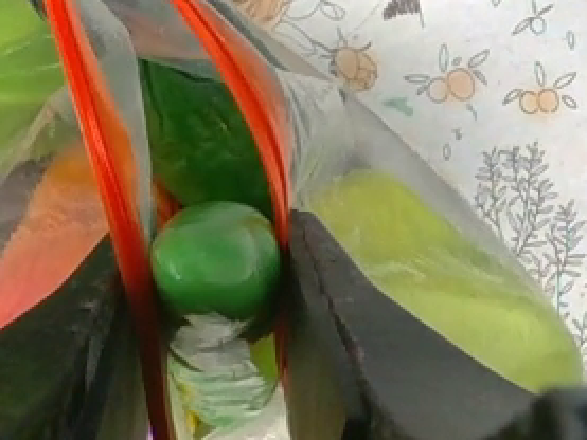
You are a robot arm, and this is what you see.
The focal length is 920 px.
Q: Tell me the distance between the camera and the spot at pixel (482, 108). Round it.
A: About 0.37 metres.
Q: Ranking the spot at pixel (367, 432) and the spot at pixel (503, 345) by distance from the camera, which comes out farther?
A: The spot at pixel (503, 345).
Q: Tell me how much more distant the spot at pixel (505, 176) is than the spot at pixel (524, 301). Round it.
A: About 0.17 metres.
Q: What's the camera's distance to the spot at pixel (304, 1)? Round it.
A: About 0.37 metres.
